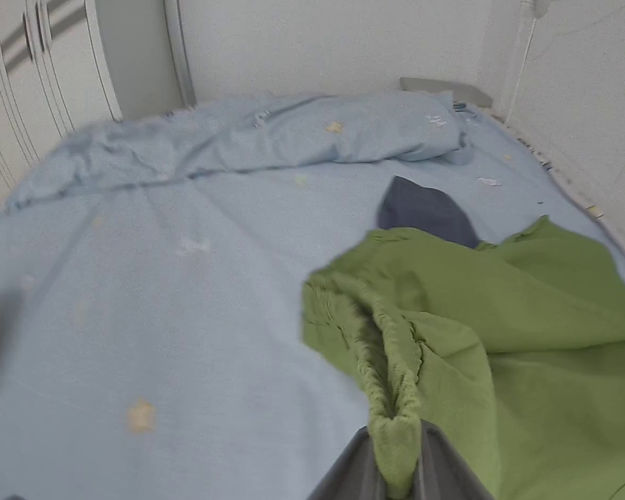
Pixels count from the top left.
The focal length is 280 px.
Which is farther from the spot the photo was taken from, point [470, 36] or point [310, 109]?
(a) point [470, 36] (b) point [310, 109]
(a) point [470, 36]

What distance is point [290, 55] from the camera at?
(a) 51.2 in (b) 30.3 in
(a) 51.2 in

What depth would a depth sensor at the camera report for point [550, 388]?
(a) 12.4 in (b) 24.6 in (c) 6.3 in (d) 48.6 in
(c) 6.3 in

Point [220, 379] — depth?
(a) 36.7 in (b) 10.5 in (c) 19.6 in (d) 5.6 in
(b) 10.5 in

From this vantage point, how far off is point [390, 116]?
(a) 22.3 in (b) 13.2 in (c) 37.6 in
(a) 22.3 in

